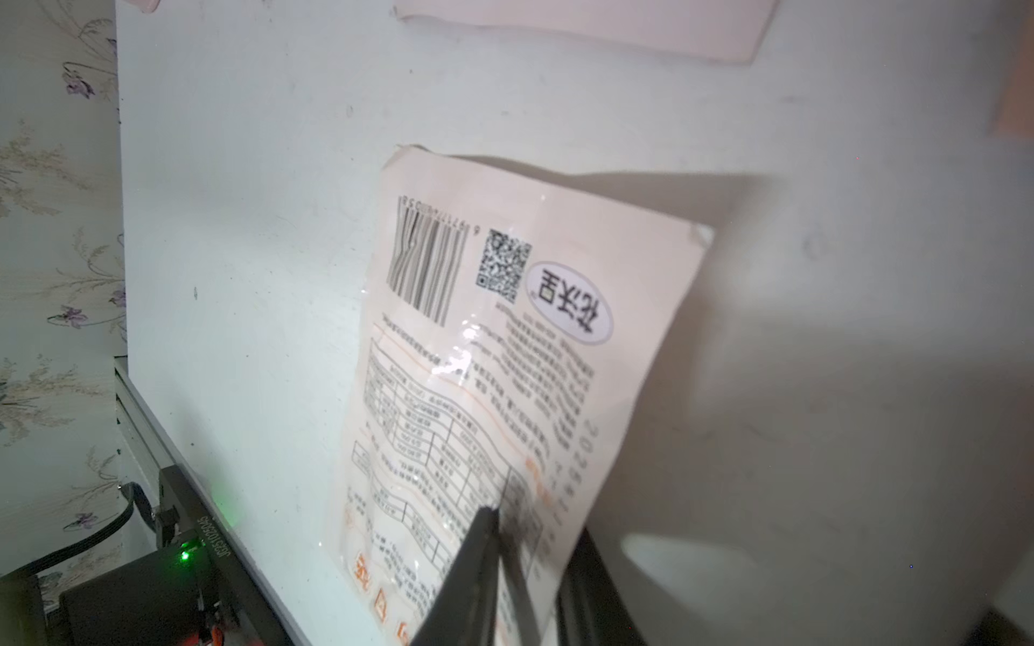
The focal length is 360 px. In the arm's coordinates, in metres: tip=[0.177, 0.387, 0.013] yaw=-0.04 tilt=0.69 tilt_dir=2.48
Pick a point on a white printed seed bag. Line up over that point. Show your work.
White printed seed bag: pixel (529, 281)
Going straight down, the gripper lands at: (522, 527)
Gap right in the picture ≈ 0.004 m
Gap up in the picture ≈ 0.060 m
Picture right, in the arm's axes = (cos(yaw), sin(yaw)) = (cos(-0.04), sin(-0.04)) = (0.999, -0.040)
Picture up, in the arm's axes = (-sin(yaw), cos(yaw)) = (0.040, 0.999)
Move = gap right * picture right + gap up * picture up = 0.004 * (0.999, -0.040) + 0.060 * (0.040, 0.999) = (0.006, 0.060) m
Goal = tip + move = (0.177, 0.387) + (0.006, 0.060) = (0.183, 0.447) m
Distance to move = sqrt(0.006^2 + 0.060^2) = 0.060 m
Lined up before the move (within 0.02 m)? 0.060 >= 0.02, so no
